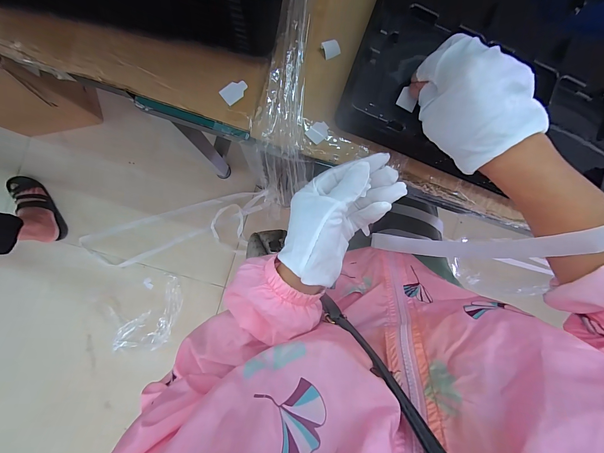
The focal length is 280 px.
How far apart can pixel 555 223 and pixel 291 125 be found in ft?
0.787

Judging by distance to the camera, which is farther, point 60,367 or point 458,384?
point 60,367

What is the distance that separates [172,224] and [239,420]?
3.192 feet

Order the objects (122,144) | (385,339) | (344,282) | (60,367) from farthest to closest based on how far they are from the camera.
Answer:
(60,367) → (122,144) → (344,282) → (385,339)

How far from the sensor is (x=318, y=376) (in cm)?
19.0

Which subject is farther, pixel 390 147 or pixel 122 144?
pixel 122 144

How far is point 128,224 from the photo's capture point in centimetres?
101.5

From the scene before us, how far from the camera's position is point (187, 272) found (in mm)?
1007

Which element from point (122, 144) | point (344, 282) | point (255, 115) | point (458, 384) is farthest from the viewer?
point (122, 144)

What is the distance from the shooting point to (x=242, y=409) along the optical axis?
0.555ft

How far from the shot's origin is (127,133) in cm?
99.2

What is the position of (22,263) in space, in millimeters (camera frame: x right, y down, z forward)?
(-983, 129, 973)

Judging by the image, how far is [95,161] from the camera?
39.79 inches

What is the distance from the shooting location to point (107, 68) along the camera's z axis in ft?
0.920

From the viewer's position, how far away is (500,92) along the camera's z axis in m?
0.195

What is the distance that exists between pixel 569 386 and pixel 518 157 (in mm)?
144

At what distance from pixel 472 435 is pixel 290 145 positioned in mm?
269

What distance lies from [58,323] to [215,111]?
1.454 m

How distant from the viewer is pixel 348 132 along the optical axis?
0.292 metres

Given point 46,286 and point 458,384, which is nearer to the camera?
point 458,384

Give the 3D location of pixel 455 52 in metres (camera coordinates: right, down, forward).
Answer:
(0.112, -0.127, 0.202)

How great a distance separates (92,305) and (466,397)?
48.26 inches

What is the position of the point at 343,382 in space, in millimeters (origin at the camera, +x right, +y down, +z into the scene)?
(28, 105, 186)
